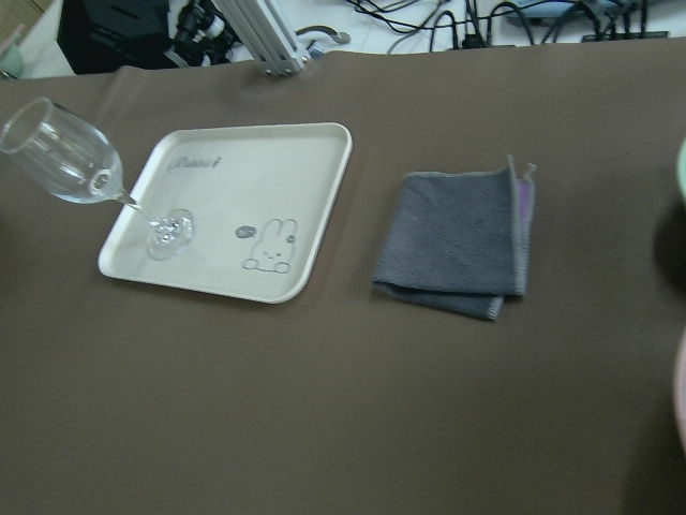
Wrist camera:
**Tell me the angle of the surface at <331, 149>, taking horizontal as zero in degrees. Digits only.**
3

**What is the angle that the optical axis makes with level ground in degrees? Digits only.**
53

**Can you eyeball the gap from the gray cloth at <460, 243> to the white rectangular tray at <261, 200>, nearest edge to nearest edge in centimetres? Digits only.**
7.5

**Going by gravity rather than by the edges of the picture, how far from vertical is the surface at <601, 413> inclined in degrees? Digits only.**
90

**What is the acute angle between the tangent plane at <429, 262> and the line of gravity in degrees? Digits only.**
85

